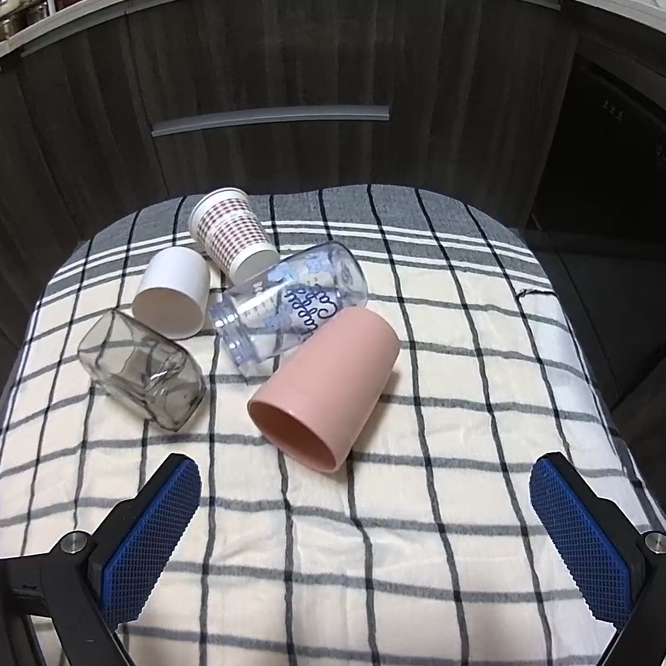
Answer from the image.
The depth of the checked cloth is 229 millimeters.
Width-wise, the plain pink cup comes in at 66 millimeters.
The camera sees the plain pink cup at a depth of 237 millimeters.
Taking its longest dimension, the plain pink cup measures about 124 millimeters.
